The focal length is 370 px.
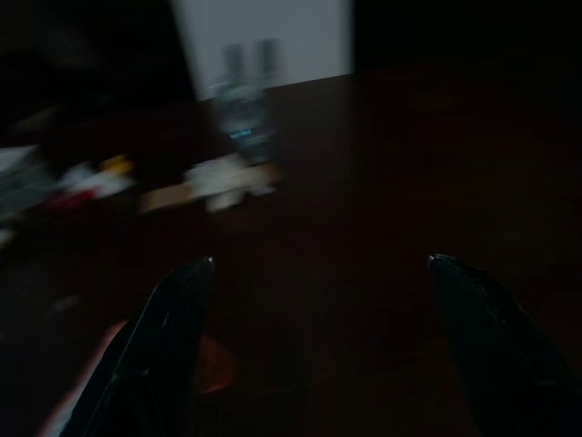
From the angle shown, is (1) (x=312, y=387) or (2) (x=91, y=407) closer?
(2) (x=91, y=407)

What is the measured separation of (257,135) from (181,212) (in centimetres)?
14.4

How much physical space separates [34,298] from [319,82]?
0.620m

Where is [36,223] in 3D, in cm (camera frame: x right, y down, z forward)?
(-29.2, 1.0, 41.7)

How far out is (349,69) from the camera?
0.812 meters

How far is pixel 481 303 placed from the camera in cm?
8.1

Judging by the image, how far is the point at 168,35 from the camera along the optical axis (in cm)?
82.4

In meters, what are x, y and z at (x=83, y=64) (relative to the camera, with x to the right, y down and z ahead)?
(-0.519, -0.371, 0.904)

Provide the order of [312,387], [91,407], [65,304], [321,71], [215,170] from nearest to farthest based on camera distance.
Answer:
[91,407] < [312,387] < [65,304] < [215,170] < [321,71]

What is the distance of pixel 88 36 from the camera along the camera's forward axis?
0.859 m

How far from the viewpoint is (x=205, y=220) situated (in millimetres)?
396

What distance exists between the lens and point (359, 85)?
2.469ft

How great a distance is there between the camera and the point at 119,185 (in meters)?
0.459

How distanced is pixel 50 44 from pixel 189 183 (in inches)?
28.49

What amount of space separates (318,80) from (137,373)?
30.25 inches

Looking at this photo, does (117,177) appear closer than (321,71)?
Yes

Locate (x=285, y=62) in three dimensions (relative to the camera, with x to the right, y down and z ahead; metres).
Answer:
(-0.019, -0.332, 0.805)

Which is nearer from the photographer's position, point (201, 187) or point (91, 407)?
point (91, 407)

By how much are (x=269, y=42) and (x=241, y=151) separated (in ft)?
1.332

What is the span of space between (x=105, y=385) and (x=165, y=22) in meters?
0.906

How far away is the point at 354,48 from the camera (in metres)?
0.795

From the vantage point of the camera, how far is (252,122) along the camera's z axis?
48.5cm

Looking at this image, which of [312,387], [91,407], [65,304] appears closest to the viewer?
[91,407]
